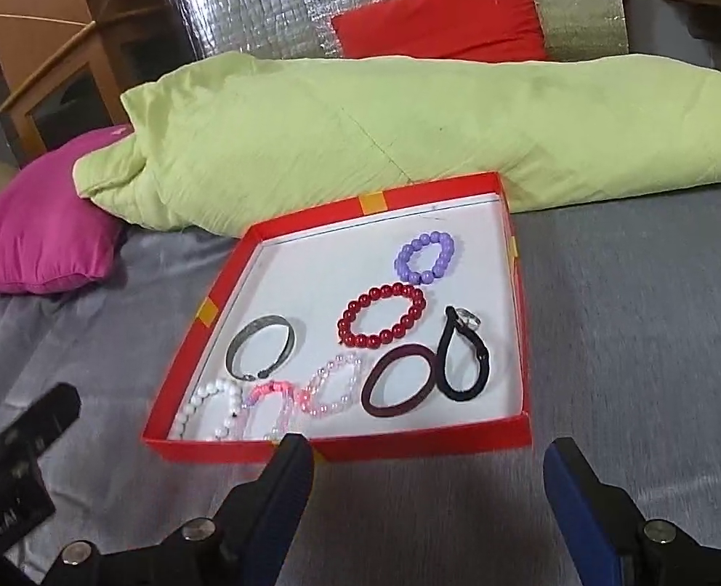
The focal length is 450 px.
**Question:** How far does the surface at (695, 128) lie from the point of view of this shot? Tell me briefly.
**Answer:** Somewhere near 30.4 cm.

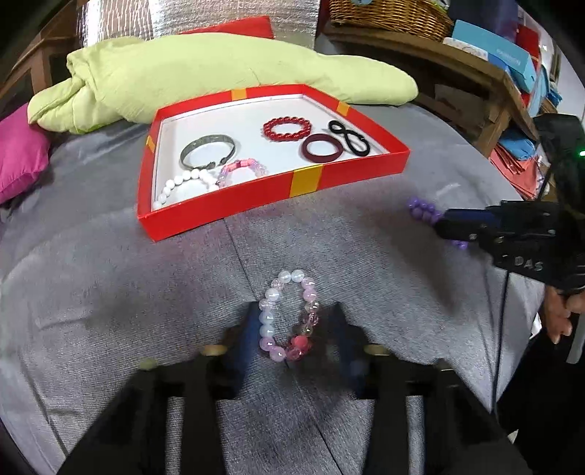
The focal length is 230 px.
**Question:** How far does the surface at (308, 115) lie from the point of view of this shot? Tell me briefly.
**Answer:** Somewhere near 28.9 cm.

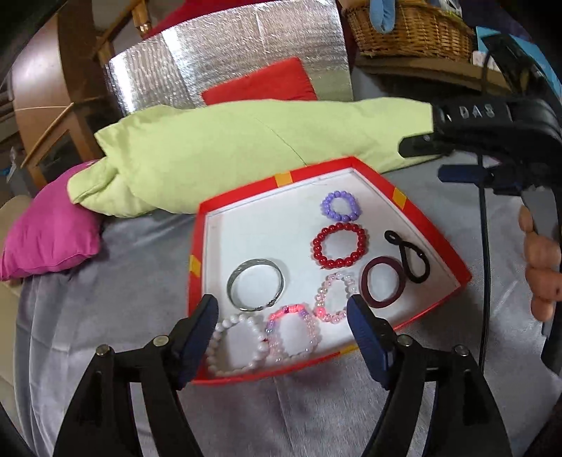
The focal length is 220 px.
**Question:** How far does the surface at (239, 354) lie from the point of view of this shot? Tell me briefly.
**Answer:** Somewhere near 17.8 cm.

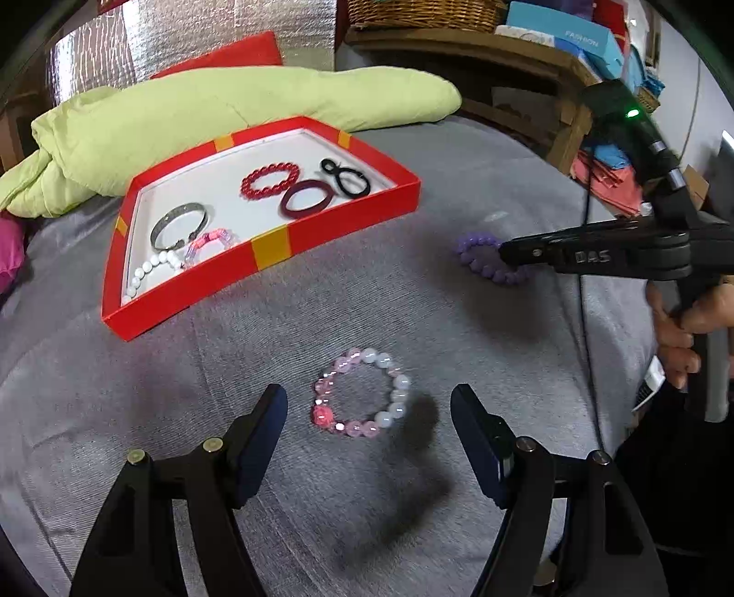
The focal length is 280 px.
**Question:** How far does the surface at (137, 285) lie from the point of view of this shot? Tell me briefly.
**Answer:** Somewhere near 17.3 cm.

